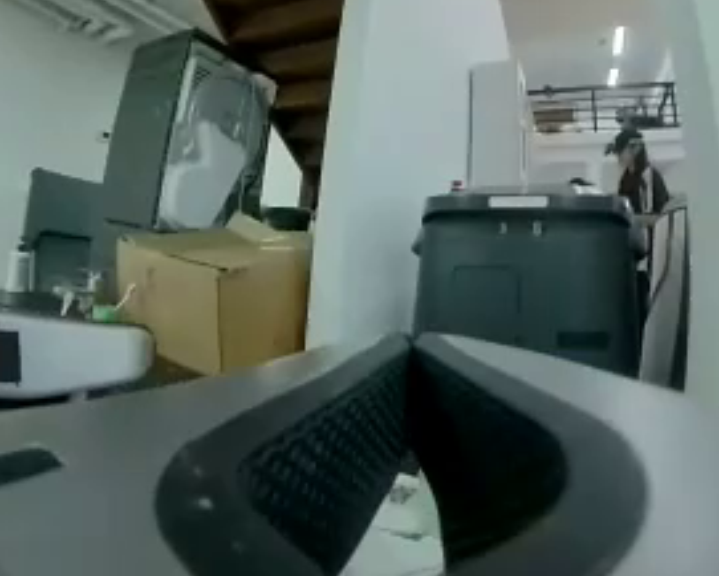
1. Work out how far the point at [319, 41] is from the camera's viewpoint. Measure in millimetres.
Depth: 2044 mm.
2. From where the camera is, is the point at [298, 317] the more distant one compared to the point at [691, 72]? Return a boolean.
true
3. How far is the point at [319, 41] from the point at [691, 72], in millimetres?
Close to 2082 mm.
4. What depth does the camera see the point at [632, 311] at, in millimetres?
Looks like 825 mm.
5. Tell me: the point at [258, 157] or the point at [571, 306], which is nearer the camera?
The nearer one is the point at [571, 306].
